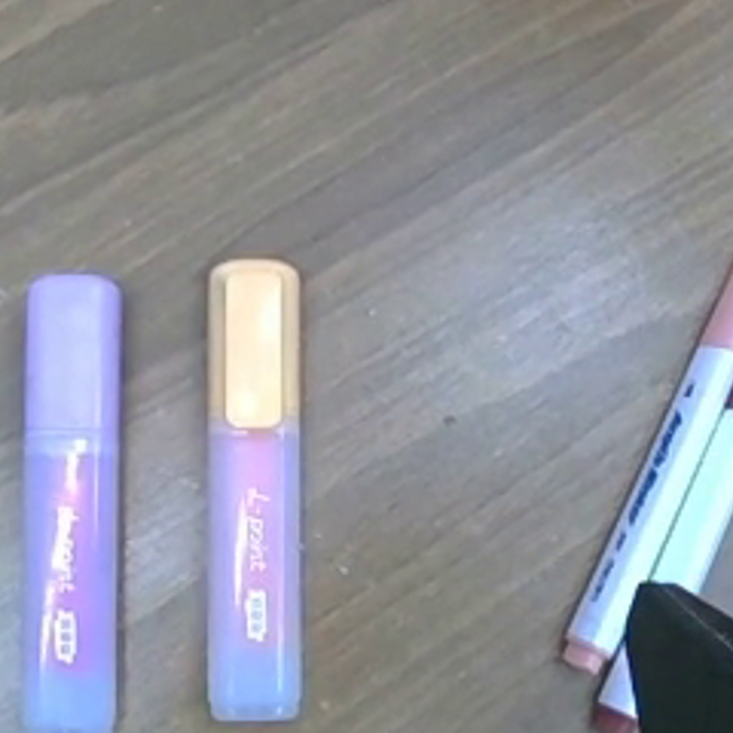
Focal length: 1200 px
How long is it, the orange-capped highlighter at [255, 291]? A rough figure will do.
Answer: 12 cm
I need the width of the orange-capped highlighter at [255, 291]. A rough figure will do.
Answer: 2 cm
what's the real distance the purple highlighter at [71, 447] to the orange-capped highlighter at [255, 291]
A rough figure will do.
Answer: 6 cm
